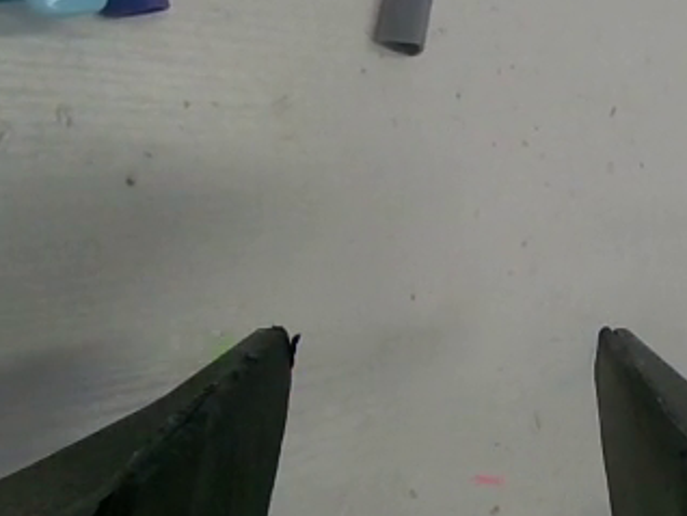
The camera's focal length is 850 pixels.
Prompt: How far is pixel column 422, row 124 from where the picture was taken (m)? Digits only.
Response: 0.228

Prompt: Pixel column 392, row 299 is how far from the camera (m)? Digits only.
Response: 0.227

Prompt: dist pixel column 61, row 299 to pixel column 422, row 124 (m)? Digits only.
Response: 0.100

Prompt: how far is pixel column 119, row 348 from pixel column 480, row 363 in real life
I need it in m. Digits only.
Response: 0.104

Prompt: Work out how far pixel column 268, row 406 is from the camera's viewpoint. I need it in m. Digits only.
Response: 0.136

